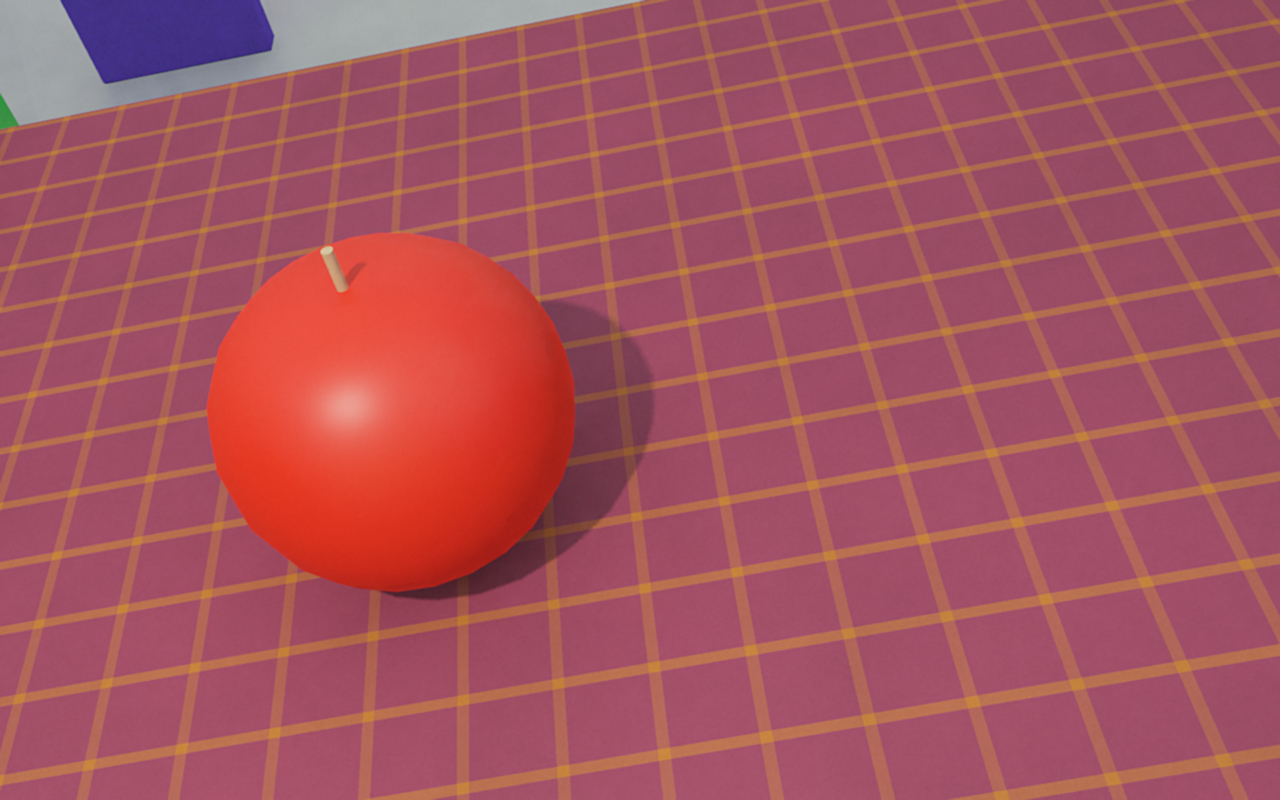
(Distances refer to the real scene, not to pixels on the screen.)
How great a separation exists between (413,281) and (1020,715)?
152 millimetres

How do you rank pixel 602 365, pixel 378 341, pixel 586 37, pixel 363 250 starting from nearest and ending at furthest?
1. pixel 378 341
2. pixel 363 250
3. pixel 602 365
4. pixel 586 37

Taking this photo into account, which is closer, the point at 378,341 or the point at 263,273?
the point at 378,341

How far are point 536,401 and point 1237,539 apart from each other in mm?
153

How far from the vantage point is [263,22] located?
7.107 feet

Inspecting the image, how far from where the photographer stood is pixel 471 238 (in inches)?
16.17

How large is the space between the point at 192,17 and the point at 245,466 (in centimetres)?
204.6

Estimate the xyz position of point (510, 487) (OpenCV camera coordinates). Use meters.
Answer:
(-0.027, 0.018, 0.286)

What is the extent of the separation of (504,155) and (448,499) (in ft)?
0.62

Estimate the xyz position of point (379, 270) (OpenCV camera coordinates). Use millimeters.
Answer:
(-55, -27, 286)

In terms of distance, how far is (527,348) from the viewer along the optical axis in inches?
11.37

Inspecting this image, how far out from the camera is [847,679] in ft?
0.94

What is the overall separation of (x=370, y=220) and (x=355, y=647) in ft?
0.53

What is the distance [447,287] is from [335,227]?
0.507 feet

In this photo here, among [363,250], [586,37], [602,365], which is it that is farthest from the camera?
[586,37]

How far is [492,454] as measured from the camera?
0.918ft

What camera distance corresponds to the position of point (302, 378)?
0.896 feet

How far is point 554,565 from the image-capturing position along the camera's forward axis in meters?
0.32

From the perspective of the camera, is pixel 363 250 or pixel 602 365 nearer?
pixel 363 250

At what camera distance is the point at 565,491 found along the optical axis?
335 mm

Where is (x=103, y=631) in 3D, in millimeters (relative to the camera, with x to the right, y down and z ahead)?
(-129, 56, 329)

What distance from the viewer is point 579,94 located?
1.492ft
